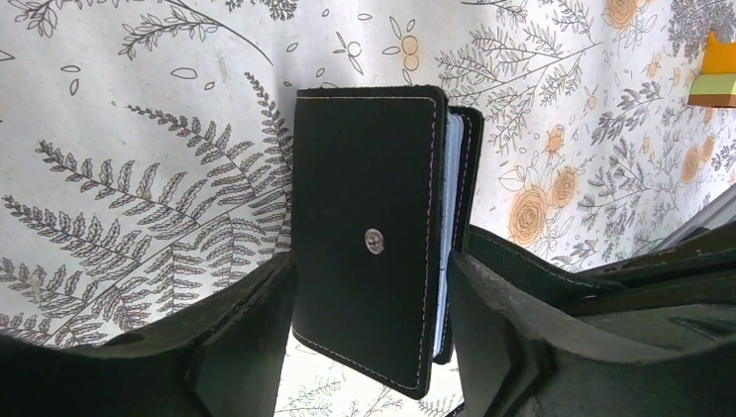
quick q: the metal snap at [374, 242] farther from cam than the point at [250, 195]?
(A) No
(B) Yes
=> A
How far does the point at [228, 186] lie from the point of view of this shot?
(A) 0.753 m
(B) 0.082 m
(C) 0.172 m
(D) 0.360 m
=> C
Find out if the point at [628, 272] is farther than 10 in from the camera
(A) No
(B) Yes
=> A
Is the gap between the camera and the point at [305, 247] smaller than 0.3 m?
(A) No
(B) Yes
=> B
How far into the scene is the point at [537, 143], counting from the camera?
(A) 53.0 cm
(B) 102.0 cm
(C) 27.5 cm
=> C
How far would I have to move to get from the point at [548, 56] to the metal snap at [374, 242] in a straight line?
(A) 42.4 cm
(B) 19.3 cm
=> B
